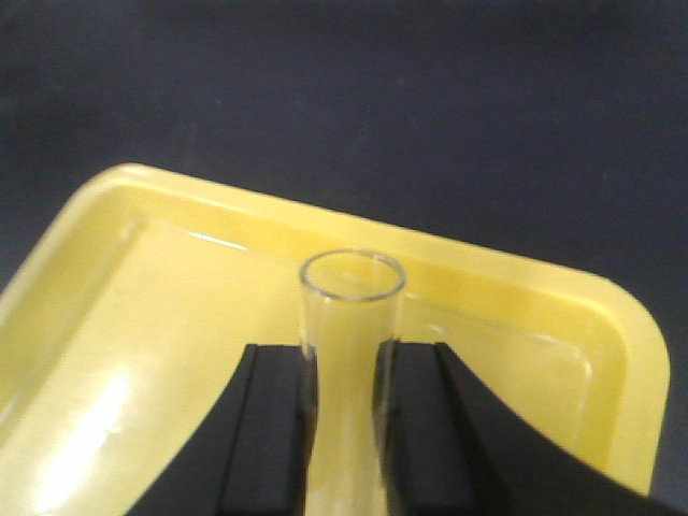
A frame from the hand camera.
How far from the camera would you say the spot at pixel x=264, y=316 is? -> 11.7 inches
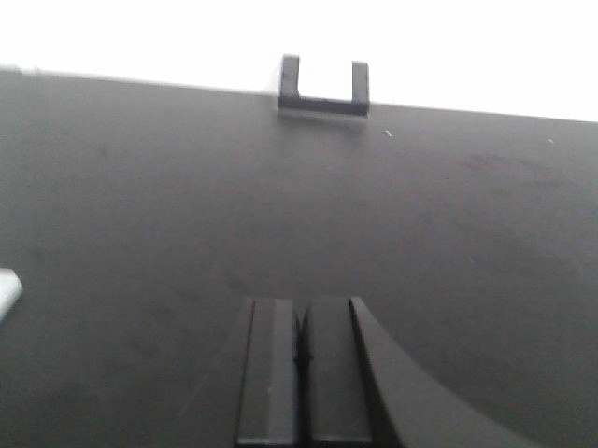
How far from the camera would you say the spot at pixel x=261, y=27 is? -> 30.6 inches
